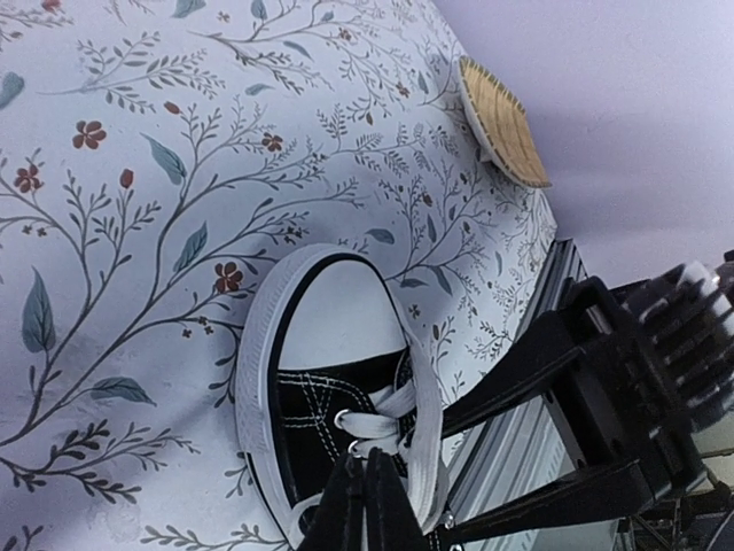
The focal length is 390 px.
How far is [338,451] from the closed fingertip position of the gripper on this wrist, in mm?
67

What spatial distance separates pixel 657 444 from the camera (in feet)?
0.359

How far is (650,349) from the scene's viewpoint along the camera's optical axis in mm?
128

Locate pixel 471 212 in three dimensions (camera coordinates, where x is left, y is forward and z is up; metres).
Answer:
(-0.104, 0.363, 0.055)

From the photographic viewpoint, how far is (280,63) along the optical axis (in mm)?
238

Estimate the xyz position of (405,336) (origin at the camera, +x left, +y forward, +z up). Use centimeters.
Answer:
(-2.0, 18.7, -3.2)

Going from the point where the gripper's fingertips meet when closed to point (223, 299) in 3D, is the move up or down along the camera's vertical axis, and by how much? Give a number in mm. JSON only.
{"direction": "up", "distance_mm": 39}

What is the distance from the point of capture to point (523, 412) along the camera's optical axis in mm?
337

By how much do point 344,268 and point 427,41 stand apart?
38.9 cm

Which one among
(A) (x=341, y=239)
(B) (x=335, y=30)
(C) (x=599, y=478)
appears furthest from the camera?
(B) (x=335, y=30)

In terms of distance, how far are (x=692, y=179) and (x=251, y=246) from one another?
65.4 centimetres

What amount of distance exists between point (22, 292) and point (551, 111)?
2.119 feet

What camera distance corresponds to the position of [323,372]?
15.3 centimetres

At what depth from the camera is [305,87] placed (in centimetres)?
24.9

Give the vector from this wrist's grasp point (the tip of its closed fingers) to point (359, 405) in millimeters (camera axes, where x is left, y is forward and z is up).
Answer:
(2, 66, -6)

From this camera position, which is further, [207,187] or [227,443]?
[207,187]

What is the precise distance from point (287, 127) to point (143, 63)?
96 millimetres

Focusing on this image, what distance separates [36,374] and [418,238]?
0.251 m

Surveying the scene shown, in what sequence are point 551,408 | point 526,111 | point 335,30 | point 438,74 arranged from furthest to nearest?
point 526,111
point 438,74
point 335,30
point 551,408

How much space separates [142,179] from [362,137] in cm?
16.7

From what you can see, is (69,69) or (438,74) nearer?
(69,69)

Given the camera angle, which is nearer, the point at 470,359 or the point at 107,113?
the point at 107,113

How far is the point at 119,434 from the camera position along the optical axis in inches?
4.83

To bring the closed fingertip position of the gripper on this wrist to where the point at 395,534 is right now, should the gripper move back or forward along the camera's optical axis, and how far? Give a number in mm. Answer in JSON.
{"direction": "back", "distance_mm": 34}

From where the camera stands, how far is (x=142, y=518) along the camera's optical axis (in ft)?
0.383

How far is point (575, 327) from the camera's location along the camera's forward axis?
0.154 m

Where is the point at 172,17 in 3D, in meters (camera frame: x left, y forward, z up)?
(0.117, 0.185, 0.154)
